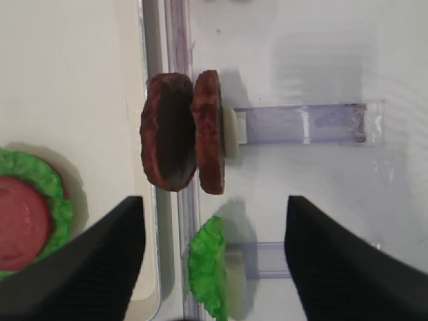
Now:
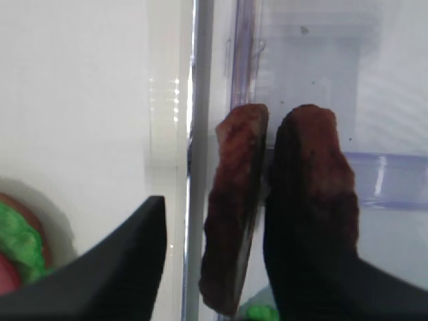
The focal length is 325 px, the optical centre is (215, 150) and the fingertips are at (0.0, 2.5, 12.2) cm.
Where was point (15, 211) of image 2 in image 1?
[43, 162]
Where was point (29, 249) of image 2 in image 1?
[53, 186]
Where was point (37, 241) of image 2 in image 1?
[57, 180]
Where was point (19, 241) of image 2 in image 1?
[46, 181]
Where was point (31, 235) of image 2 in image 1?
[54, 176]
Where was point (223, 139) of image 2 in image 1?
[148, 85]
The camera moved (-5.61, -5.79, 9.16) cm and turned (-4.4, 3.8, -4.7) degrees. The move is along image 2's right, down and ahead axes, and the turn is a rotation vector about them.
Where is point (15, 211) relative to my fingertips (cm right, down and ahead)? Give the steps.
Same point in image 1: (43, 162)
Lens distortion: small
Without the rotation = (43, 162) rotated by (4.4, -3.8, 4.7) degrees = (15, 121)
Disparity in y = 121 - 211 = -90 px
Pixels from centre = 121 - 150 = -29 px
Depth = (focal length * move down - pixels from centre * move ahead) / disparity = (325 * (-5.79) - (-29) * 9.16) / (-90) = (-1881.75 - (-265.64)) / (-90) = -1616.11 / (-90) = 18.0 cm
Right of the camera = (x - centre x) * depth / focal length = (15 - 215) * 18.0 / 325 = -11.1 cm
Down from the camera = (y - centre y) * depth / focal length = (211 - 150) * 18.0 / 325 = 3.4 cm
From the fingertips = (right, down, depth) - fingertips = (-11.1, 3.4, 18.0) - (0.0, 2.5, 12.2) = (-11.1, 0.9, 5.8) cm
Between the fingers? no
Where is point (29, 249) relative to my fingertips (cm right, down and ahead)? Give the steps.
Same point in image 1: (53, 186)
Lens distortion: small
Without the rotation = (53, 186) rotated by (4.4, -3.8, 4.7) degrees = (24, 147)
Disparity in y = 147 - 249 = -102 px
Pixels from centre = 147 - 150 = -3 px
Depth = (focal length * move down - pixels from centre * move ahead) / disparity = (325 * (-5.79) - (-3) * 9.16) / (-102) = (-1881.75 - (-27.48)) / (-102) = -1854.27 / (-102) = 18.2 cm
Right of the camera: about -10.3 cm
Down from the camera: about 5.5 cm
From the fingertips = (right, down, depth) - fingertips = (-10.3, 5.5, 18.2) - (0.0, 2.5, 12.2) = (-10.3, 3.0, 6.0) cm
Between the fingers? no
